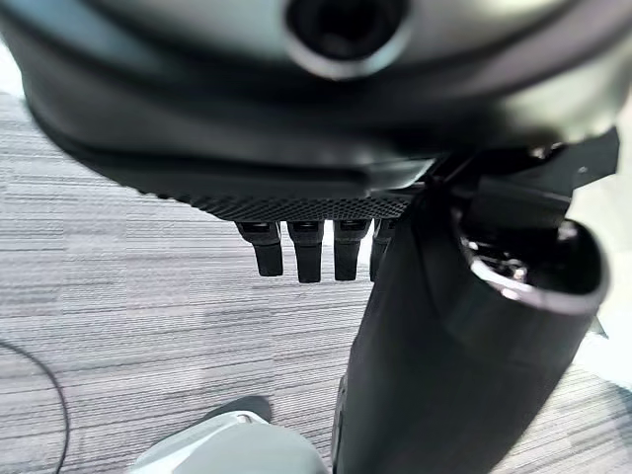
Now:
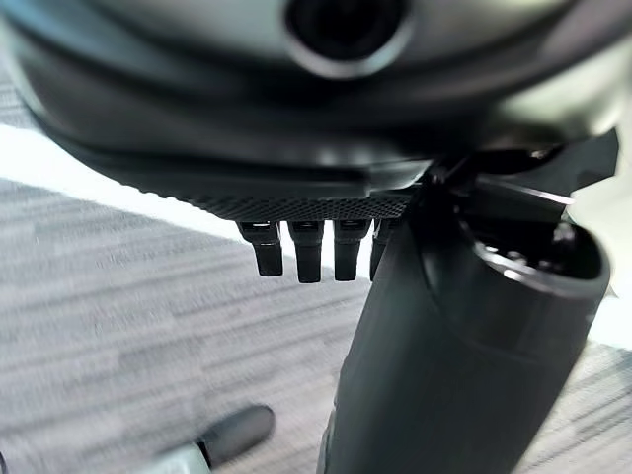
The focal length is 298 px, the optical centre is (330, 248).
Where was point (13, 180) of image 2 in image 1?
hidden
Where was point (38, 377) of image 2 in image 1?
[220, 355]
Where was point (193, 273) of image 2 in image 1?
hidden
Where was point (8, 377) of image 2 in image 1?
[193, 356]
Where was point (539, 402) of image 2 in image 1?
on the gripper
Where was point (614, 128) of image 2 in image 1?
on the gripper
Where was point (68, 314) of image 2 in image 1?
[239, 297]
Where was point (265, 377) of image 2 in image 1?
hidden
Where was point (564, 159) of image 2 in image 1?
on the gripper
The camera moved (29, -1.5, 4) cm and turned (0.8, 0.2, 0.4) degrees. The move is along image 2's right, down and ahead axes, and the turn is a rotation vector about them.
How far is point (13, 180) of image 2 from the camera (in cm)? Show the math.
Same point in image 1: hidden, so can't triangulate
Estimated depth ≈ 57.2 cm
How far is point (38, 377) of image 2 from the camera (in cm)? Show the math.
Same point in image 1: (220, 355)
Lens distortion: small
With the camera's turn undone = (220, 355) rotated by (-0.8, -0.2, -0.4) degrees = (219, 361)
Parallax in x = 219 − 38 = 181 px
Pixels from centre = 219 − 330 = -111 px
Depth = (focal length × move right − pixels from centre × move ahead) ÷ parallax = (298 × 29 − (-111) × 4) ÷ 181 = (8642 − (-444)) ÷ 181 = 9086 ÷ 181 = 50.2 cm
